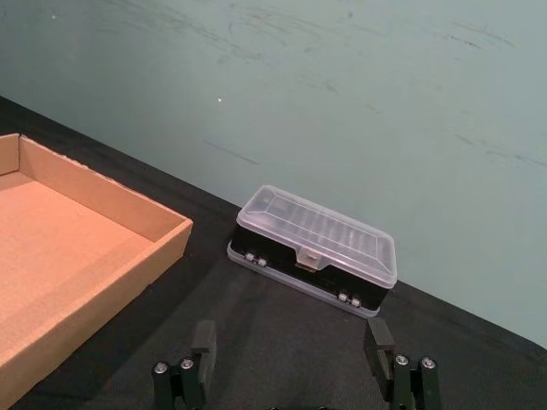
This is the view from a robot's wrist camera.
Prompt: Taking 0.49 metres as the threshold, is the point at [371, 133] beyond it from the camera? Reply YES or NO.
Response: YES.

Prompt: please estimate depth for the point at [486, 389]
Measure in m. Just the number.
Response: 0.322

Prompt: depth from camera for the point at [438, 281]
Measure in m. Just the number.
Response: 0.689

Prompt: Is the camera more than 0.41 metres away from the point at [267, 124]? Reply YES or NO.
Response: YES.

